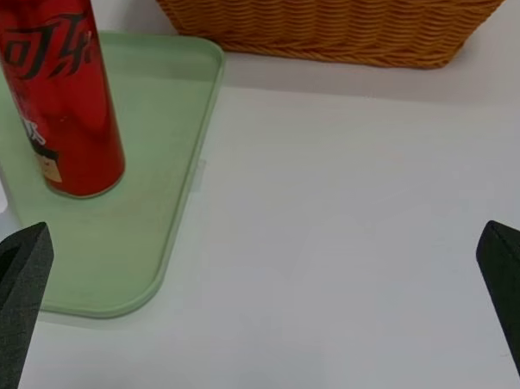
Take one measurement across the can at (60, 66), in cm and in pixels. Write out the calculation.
Physical size ~ 5.2 cm
Edges: (6, 79), (102, 57)
Size in pixels = sqrt((102 - 6)**2 + (79 - 57)**2) = 98 px
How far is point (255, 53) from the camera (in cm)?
46.4
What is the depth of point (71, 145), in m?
0.333
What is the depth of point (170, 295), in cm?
32.8
